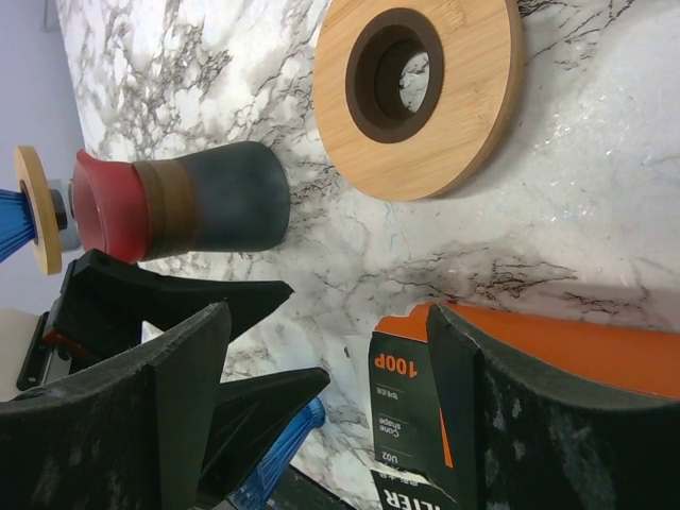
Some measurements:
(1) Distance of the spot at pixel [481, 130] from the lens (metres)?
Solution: 0.17 metres
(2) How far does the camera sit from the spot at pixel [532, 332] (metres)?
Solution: 0.17 metres
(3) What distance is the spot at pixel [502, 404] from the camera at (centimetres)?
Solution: 8 centimetres
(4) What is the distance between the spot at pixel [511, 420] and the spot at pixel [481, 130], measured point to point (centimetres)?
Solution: 13 centimetres
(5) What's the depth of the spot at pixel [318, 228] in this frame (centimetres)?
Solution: 31 centimetres
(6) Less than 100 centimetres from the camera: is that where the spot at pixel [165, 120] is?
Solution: yep
